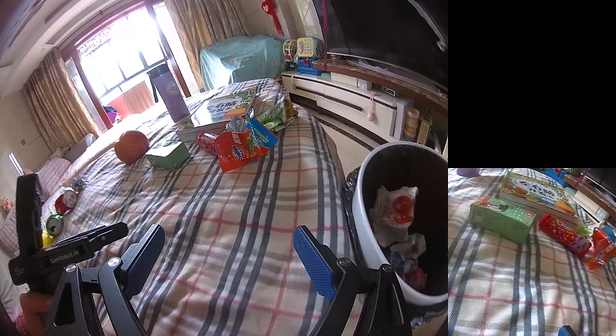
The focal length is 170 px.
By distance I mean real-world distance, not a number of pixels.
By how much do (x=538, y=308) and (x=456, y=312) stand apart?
3.05 inches

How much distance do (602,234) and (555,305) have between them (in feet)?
0.469

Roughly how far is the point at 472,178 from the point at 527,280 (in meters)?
0.304

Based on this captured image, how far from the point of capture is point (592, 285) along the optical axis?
22.4 cm

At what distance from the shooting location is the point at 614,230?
3.777ft

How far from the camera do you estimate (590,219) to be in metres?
0.436

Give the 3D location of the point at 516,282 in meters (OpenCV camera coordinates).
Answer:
(-0.017, 0.032, 0.175)

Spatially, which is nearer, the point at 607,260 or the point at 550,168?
the point at 607,260

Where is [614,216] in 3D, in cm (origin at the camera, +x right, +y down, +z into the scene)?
(60.1, -27.4, 110.5)

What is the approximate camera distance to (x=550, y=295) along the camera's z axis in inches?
7.00

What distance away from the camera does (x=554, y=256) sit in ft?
0.782

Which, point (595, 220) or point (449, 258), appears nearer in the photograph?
point (449, 258)

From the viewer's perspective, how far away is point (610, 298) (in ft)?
0.716

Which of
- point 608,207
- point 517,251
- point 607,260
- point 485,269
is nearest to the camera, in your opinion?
point 485,269

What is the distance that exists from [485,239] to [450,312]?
0.349 ft

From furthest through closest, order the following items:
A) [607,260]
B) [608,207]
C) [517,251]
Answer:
[608,207] → [607,260] → [517,251]

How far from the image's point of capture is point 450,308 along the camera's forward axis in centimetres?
12.5

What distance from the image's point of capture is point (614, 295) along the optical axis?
228 mm

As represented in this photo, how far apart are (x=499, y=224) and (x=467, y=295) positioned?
110mm

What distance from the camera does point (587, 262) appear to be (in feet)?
0.868

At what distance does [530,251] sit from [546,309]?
87 millimetres

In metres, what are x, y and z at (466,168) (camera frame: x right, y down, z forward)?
(-0.152, -0.220, 0.370)

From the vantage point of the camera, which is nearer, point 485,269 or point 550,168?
point 485,269
